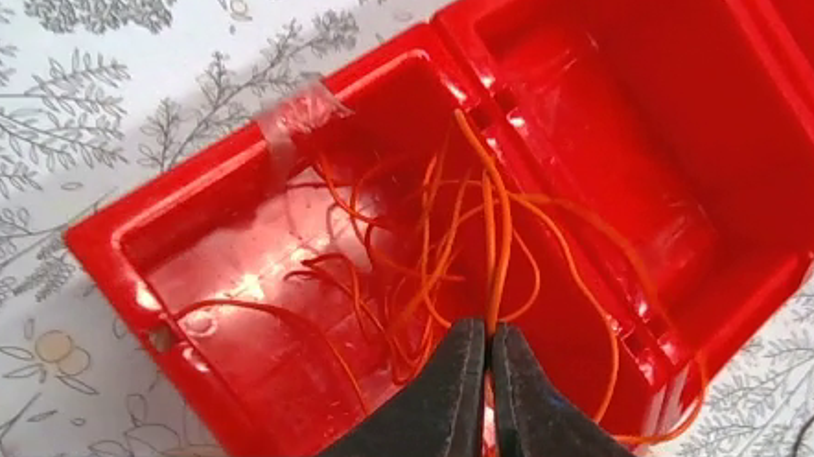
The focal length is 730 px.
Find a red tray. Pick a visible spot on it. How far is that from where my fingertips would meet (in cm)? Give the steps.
Where the fingertips would meet: at (488, 339), depth ≈ 14.9 cm
Red tray: at (717, 70), depth ≈ 29.5 cm
Ahead = object depth − fingertip depth = 29.5 − 14.9 = 14.6 cm
Right of the fingertips ≈ 9.2 cm
Down from the fingertips ≈ -9.2 cm
Distance = √(ahead² + right² + down²) = √(14.6² + 9.2² + (-9.2)²) = 19.6 cm
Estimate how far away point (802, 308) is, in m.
0.374
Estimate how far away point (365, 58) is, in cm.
21.2
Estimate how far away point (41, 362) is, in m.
0.235
